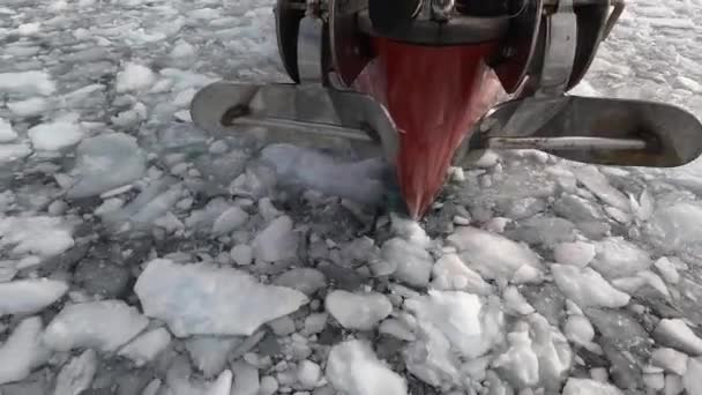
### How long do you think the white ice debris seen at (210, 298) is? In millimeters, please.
620 mm

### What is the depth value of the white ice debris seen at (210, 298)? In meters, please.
2.884 m

